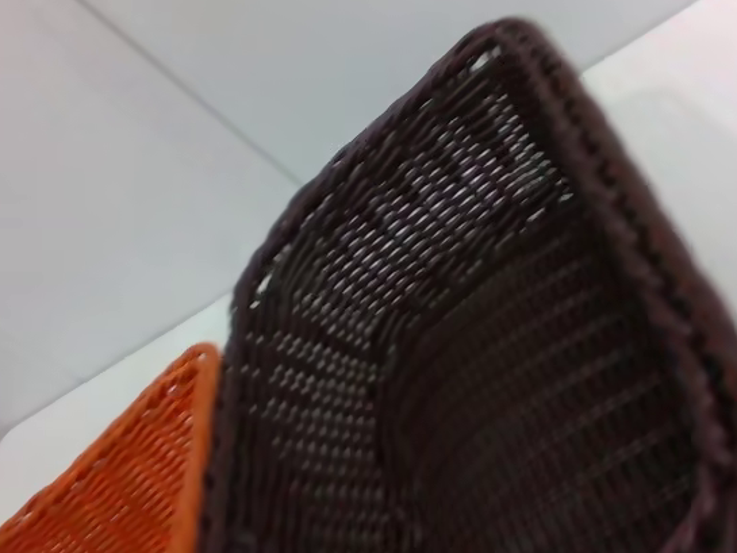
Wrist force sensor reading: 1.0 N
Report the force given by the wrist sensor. 1.0 N
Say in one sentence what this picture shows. A close view of a dark brown woven basket beside an orange one, on a white surface in front of a pale wall.
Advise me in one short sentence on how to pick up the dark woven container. Grip it gently by its thick rim and lift it without crushing the weave.
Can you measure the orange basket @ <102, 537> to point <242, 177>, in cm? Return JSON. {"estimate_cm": 26.4}
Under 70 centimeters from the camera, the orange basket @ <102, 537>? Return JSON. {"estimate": true}
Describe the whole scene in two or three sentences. A dark brown woven basket fills much of the view, with its empty-looking inside facing the camera. Part of an orange woven basket shows at the lower left. Behind them are a white surface and a pale wall with a visible seam, and the image is somewhat blurry.
